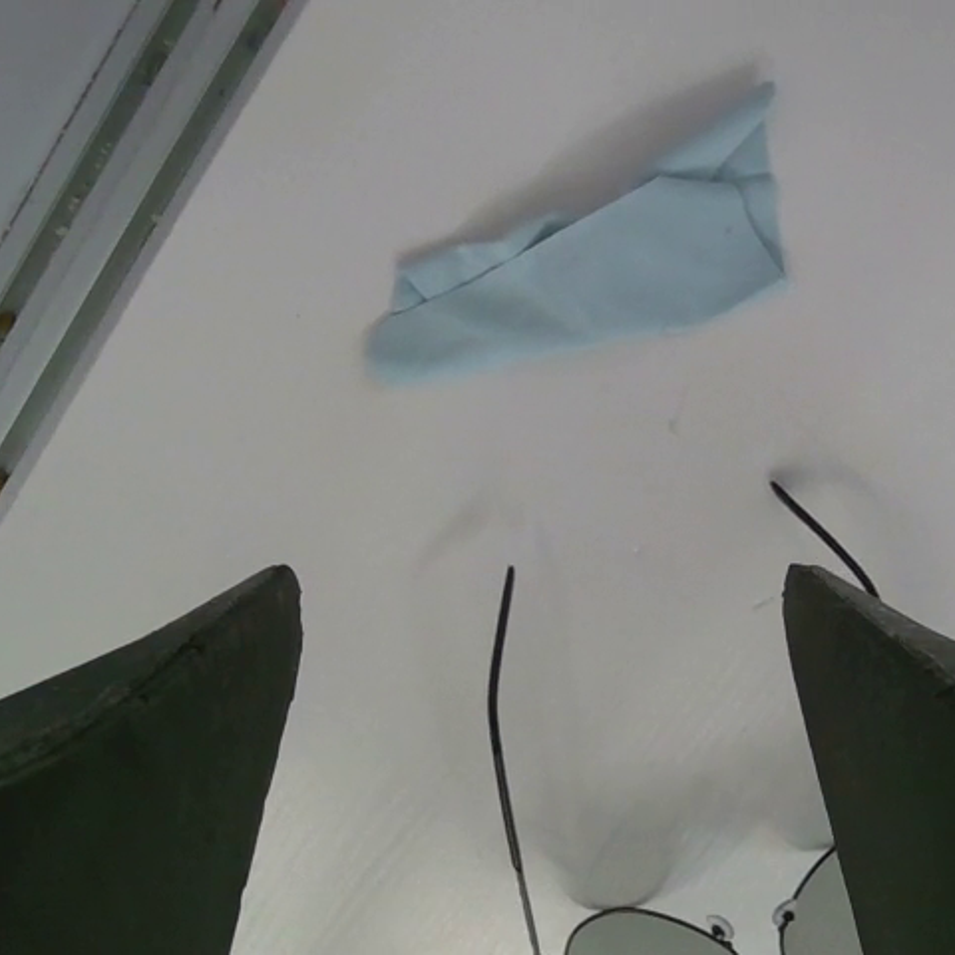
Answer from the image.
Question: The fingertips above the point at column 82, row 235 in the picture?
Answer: no

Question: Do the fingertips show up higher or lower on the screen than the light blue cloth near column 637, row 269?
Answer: lower

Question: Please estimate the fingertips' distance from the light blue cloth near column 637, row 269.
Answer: 15.9 centimetres

